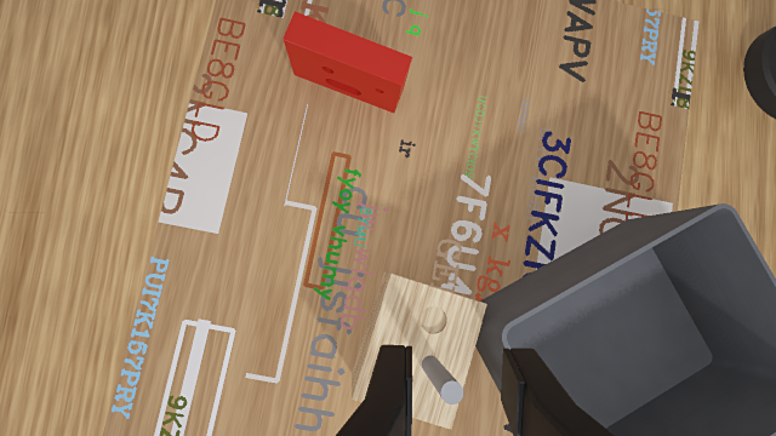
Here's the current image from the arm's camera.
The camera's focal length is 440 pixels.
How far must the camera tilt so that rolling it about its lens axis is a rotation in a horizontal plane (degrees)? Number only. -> 8
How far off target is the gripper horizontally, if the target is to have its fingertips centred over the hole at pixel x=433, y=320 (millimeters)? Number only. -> 19
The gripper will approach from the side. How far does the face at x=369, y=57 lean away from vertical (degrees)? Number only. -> 90
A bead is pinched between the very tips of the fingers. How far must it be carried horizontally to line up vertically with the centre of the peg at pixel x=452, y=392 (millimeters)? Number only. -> 34
